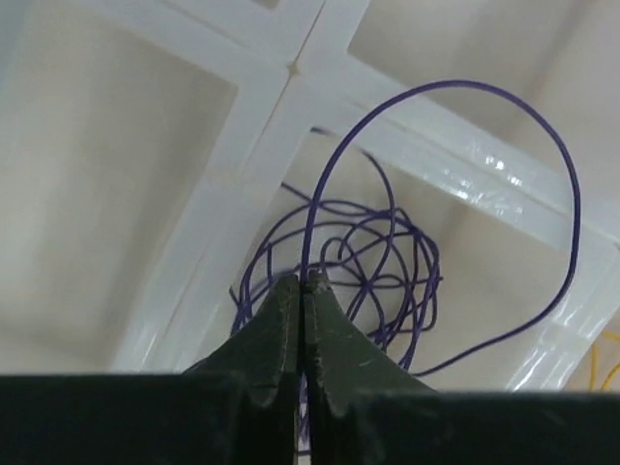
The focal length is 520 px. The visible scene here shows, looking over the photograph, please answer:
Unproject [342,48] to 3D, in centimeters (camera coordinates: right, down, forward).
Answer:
(0.9, -4.8, 13.5)

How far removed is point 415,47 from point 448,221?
0.076 meters

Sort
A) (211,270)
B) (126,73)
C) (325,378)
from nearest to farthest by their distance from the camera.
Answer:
1. (325,378)
2. (211,270)
3. (126,73)

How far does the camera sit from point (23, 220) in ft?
0.692

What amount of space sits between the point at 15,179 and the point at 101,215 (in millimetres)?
36

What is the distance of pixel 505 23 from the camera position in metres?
0.214

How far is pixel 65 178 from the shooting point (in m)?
0.208

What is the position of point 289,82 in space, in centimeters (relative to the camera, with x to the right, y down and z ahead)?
(-0.5, -3.9, 13.5)

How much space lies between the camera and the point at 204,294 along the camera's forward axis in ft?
0.491

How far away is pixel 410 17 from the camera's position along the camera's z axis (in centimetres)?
20.8

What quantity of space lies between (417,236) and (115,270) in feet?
0.436

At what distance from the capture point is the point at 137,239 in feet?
0.722

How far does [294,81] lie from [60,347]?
171 mm

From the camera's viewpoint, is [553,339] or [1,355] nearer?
[553,339]

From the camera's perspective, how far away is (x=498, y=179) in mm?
153

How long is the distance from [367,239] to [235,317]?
0.068 metres

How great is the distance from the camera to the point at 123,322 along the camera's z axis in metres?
0.231

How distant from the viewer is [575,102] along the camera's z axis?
203 mm

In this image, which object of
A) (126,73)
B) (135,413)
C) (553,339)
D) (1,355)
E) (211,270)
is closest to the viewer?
(135,413)

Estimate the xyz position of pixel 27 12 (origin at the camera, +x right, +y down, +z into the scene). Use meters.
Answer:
(-0.105, -0.082, 0.187)

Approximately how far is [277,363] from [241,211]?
68 mm

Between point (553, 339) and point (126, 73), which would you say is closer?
point (553, 339)
